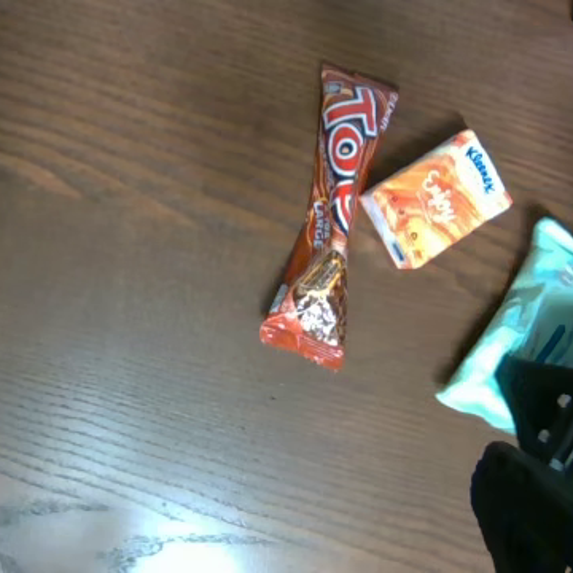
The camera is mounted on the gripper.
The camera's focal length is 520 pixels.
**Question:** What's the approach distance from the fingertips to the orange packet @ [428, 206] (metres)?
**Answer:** 0.217 m along the approach axis.

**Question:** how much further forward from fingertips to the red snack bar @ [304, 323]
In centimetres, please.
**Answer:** 19.0 cm forward.

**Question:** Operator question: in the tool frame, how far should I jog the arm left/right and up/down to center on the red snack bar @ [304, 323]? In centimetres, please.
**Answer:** Shift 4.6 cm right and 7.9 cm down.

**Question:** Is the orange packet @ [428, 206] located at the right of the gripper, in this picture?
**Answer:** Yes

